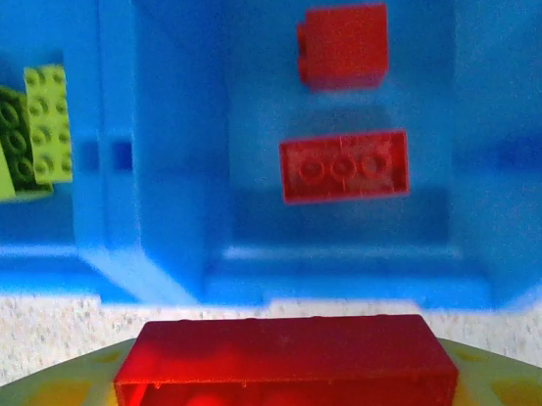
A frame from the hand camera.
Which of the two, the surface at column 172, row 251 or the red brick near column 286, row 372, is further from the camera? the surface at column 172, row 251
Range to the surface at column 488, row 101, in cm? That's 16.6 centimetres.
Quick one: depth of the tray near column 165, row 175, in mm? It's 138 millimetres away.
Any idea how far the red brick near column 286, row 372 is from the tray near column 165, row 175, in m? Close to 0.090 metres.
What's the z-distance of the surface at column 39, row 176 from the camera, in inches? The depth is 8.6 inches.
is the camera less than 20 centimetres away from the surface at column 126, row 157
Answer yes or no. yes
